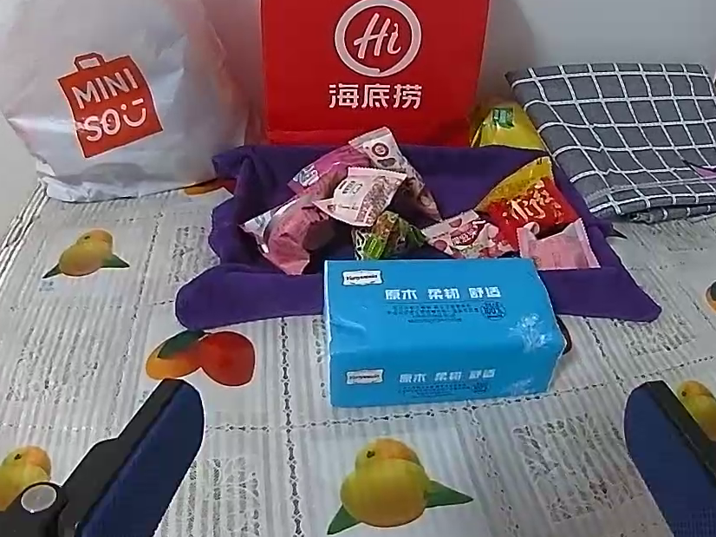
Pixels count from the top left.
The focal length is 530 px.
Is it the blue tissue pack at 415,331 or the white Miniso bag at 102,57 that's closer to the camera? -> Going with the blue tissue pack.
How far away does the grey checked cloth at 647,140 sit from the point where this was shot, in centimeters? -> Roughly 62.9 centimeters.
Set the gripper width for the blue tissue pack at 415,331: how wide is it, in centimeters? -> 9.8 centimeters wide.
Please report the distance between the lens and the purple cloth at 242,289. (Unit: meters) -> The purple cloth at 242,289 sits about 0.382 meters away.
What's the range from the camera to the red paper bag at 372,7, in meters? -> Around 0.477 meters.
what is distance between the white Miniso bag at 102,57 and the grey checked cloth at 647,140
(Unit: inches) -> I get 24.5 inches.
